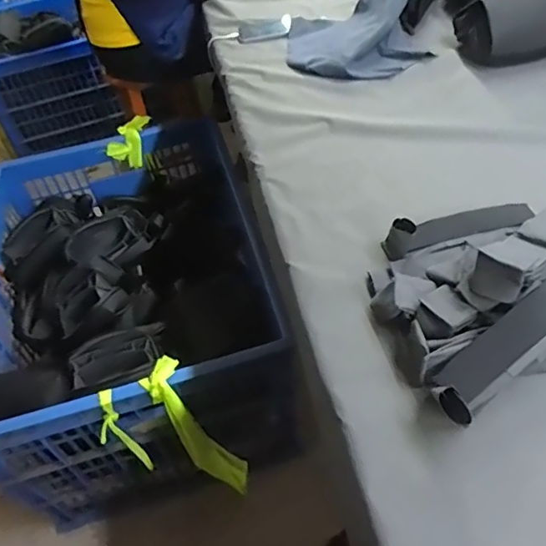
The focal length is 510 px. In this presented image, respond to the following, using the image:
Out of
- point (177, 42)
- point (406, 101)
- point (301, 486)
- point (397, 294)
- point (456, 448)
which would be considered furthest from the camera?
point (177, 42)

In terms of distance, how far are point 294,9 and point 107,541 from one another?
55.38 inches

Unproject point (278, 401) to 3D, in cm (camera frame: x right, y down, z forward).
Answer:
(1.2, 27.7, 113.5)

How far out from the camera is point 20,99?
8.280 feet

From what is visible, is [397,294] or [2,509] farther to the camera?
[2,509]

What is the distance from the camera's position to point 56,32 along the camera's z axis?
2400 millimetres

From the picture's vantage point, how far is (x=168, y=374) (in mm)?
918

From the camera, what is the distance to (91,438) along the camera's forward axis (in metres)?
1.051

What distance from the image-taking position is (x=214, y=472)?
105.4cm

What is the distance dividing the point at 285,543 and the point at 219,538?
166 mm

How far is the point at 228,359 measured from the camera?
36.92 inches

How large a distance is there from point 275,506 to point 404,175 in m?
0.907

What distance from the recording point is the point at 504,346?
1.616ft

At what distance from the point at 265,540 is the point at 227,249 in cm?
70.7

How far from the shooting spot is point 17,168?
160.4 centimetres

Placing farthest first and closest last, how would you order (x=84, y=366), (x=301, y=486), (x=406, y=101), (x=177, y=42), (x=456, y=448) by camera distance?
(x=177, y=42)
(x=301, y=486)
(x=84, y=366)
(x=406, y=101)
(x=456, y=448)

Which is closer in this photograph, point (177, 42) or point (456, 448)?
point (456, 448)

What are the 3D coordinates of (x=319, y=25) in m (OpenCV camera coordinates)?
(0.105, -0.557, 1.124)

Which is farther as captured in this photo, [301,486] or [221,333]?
[301,486]

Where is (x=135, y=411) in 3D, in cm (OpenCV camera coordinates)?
(-25.5, 25.5, 97.1)

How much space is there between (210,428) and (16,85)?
7.025ft

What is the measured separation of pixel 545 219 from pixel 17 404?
3.299ft

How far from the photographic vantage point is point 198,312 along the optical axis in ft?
3.714
